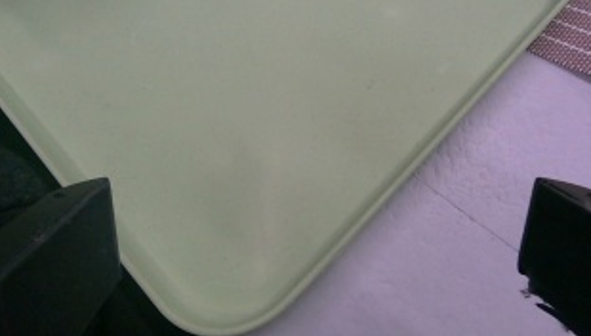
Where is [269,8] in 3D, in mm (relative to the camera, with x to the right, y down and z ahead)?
(-15, -92, 239)

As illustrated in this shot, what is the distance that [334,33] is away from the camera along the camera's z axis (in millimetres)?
225

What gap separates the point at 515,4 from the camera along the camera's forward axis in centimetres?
22.2

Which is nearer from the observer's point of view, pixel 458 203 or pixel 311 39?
pixel 458 203

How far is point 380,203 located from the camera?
6.79 inches

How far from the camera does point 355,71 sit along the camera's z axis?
0.21 metres

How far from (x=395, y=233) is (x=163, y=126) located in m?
0.12

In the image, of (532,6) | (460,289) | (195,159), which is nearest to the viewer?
(460,289)

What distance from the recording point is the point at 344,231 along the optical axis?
0.565ft

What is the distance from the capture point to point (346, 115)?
20.0 cm

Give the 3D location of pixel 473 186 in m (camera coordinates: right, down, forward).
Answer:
(0.077, 0.008, 0.182)

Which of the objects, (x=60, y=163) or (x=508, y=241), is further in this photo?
(x=60, y=163)

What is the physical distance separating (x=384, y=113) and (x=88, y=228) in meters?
0.15

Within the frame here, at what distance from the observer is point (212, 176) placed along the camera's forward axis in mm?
192

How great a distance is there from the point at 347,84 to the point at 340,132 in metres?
0.03

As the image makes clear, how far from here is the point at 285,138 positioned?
0.20 m

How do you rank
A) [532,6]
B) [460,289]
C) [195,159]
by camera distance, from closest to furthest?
1. [460,289]
2. [195,159]
3. [532,6]

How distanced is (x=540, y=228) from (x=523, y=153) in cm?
11.0

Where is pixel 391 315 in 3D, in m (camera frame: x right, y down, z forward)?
(0.037, 0.057, 0.160)

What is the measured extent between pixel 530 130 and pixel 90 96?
0.733 ft

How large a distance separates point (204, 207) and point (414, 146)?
0.10 m

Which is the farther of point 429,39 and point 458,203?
point 429,39

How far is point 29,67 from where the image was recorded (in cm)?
23.9
